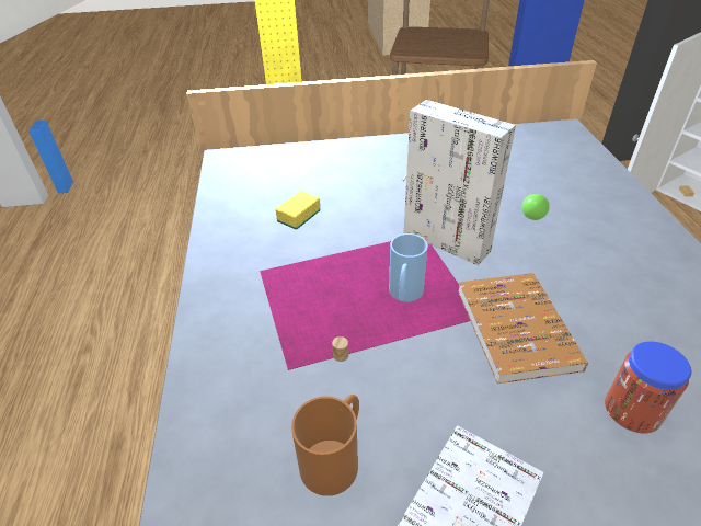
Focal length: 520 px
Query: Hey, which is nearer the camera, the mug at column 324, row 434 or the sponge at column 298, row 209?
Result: mug
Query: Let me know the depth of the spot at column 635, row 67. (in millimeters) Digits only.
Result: 2288
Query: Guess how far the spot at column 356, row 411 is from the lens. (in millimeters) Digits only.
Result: 739
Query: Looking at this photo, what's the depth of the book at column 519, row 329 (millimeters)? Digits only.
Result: 879
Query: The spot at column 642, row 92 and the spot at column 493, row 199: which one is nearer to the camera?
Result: spot at column 493, row 199
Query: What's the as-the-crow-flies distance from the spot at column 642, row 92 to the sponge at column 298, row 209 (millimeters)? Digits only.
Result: 1892
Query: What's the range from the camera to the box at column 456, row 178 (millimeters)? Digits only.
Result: 952
